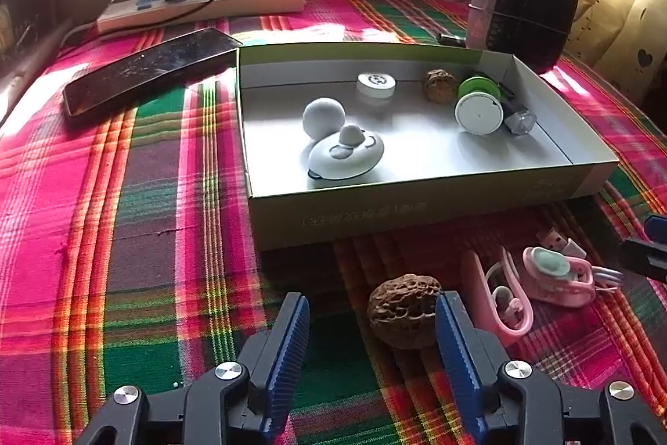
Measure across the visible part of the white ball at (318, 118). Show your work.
True span ≈ 2.6 cm
Opposite edges: (302, 126), (343, 108)
Apparent span = √((343 - 302)² + (126 - 108)²) = 45 px
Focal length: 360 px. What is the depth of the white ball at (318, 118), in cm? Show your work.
Depth = focal length · true span / apparent span = 360 · 2.6 / 45 = 20.8 cm
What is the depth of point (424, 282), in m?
0.13
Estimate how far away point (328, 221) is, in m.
0.15
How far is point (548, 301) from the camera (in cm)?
16.1
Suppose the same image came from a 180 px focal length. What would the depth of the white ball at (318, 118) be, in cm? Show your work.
Depth = focal length · true span / apparent span = 180 · 2.6 / 45 = 10.4 cm
